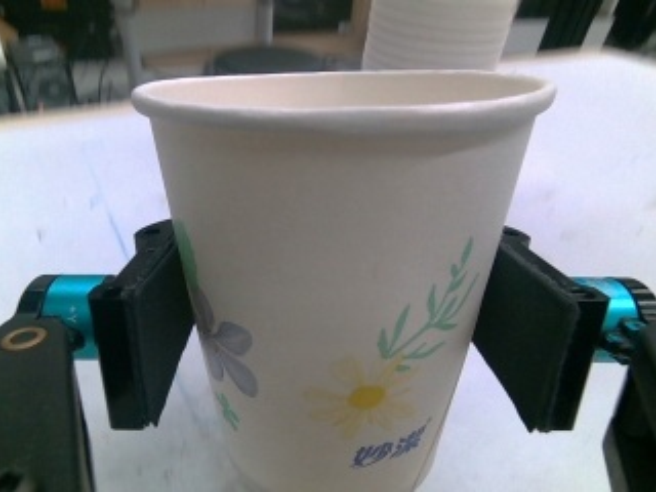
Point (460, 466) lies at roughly 5.4 inches from the camera.
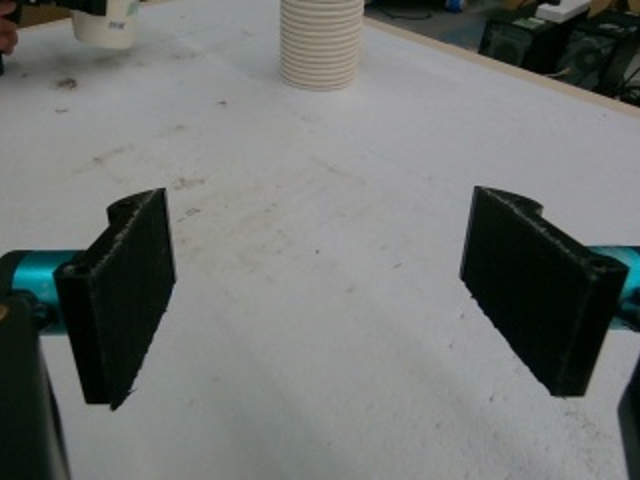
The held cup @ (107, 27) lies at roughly 14.9 inches from the camera.
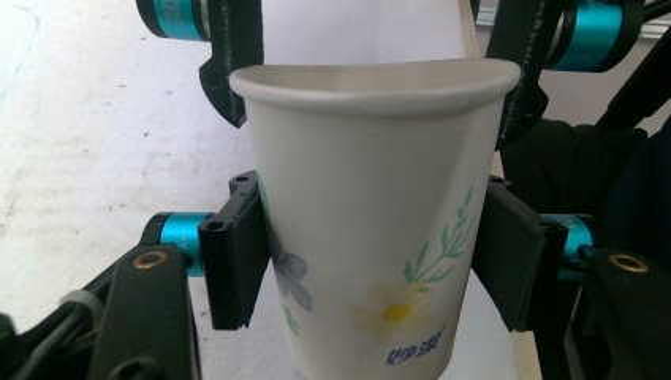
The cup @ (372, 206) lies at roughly 2.4 inches from the camera.
